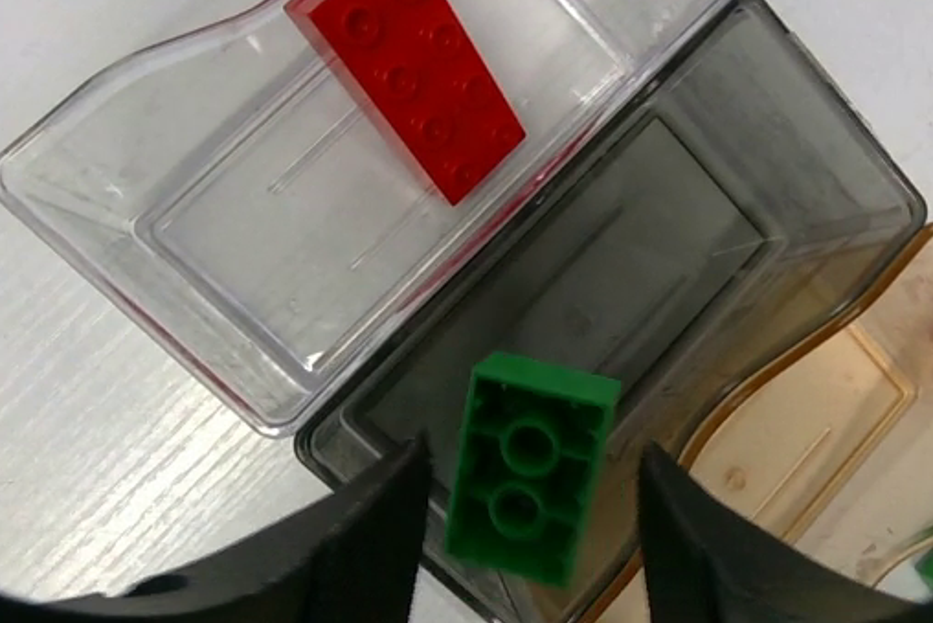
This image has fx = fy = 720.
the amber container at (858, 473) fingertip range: 16.6 centimetres.
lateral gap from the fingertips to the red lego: Left by 3.4 centimetres.
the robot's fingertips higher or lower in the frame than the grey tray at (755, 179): Lower.
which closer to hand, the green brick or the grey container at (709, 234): The green brick.
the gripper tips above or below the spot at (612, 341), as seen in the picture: Below.
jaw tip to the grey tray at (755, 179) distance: 14.1 centimetres.
